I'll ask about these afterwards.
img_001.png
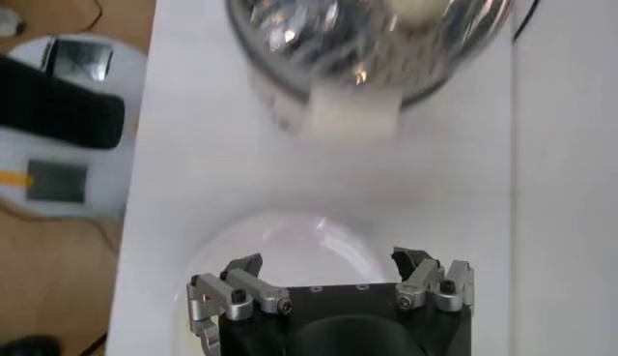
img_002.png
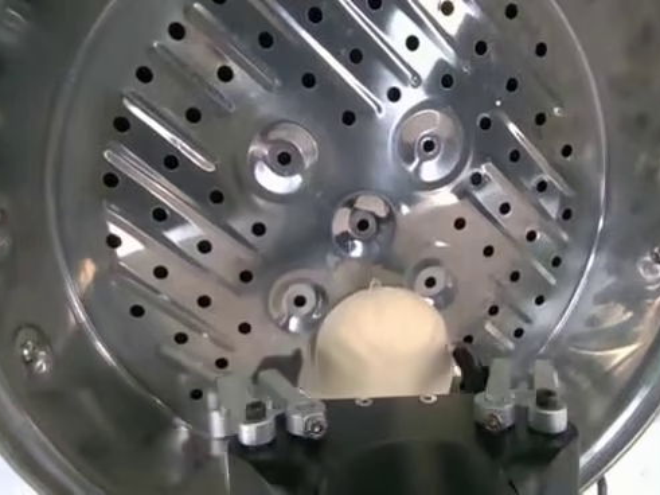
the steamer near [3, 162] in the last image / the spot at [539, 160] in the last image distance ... 0.24 m
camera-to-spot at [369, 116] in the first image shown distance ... 0.30 m
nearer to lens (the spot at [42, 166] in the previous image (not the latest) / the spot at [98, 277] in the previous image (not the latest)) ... the spot at [42, 166] in the previous image (not the latest)
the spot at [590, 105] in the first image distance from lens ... 0.40 m
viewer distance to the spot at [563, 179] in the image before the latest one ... 0.43 m
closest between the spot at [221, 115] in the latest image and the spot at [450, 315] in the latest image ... the spot at [221, 115] in the latest image
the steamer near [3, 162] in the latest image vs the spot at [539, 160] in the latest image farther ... the spot at [539, 160] in the latest image
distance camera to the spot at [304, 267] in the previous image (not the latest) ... 0.47 m
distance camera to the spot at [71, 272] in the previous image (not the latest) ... 1.10 m
